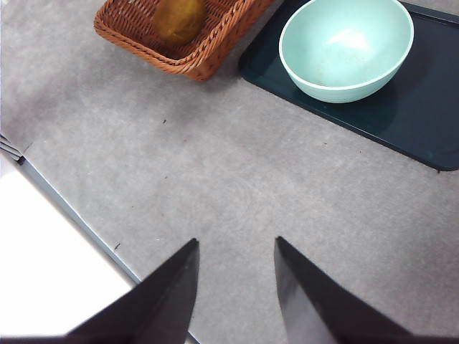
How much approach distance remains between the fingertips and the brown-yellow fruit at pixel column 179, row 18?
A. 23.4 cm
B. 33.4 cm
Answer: B. 33.4 cm
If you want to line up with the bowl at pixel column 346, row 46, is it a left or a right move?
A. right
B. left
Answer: A. right
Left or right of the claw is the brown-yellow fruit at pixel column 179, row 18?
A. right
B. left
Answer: B. left
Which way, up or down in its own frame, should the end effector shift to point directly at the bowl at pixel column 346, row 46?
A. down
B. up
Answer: B. up
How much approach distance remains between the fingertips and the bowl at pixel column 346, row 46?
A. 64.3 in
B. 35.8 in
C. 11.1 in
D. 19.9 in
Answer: C. 11.1 in
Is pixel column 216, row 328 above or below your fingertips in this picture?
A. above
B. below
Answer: B. below
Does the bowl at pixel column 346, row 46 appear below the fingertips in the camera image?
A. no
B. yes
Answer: A. no
